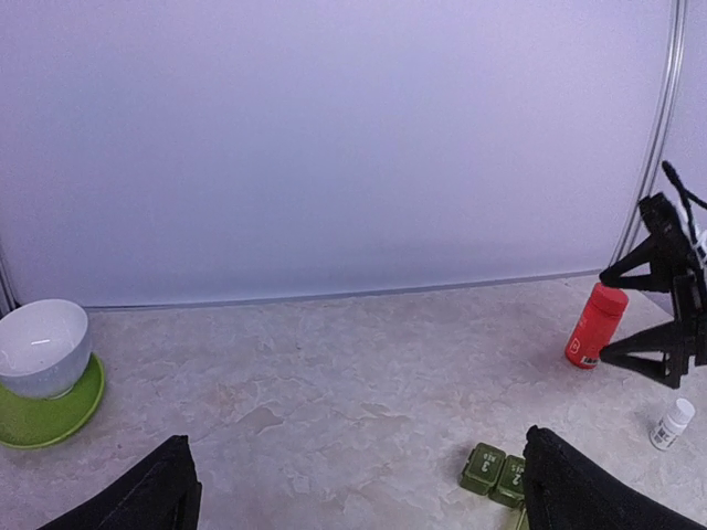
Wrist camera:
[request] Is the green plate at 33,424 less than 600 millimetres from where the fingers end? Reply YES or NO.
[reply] YES
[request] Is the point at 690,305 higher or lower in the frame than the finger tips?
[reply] higher
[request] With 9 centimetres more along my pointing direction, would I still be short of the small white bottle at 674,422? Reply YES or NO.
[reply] YES
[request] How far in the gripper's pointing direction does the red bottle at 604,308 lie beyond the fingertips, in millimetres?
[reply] 283
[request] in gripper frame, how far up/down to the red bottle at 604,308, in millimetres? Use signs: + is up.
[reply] -142
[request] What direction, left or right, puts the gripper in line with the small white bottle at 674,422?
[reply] right
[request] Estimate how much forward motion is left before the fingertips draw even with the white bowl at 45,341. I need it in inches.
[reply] 7.5
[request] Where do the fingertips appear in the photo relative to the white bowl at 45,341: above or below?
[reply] below
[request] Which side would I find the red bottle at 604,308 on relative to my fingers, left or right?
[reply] right
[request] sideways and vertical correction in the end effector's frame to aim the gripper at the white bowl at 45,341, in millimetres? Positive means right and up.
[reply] (-329, -126)
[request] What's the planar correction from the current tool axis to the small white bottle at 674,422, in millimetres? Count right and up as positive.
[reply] (352, -202)
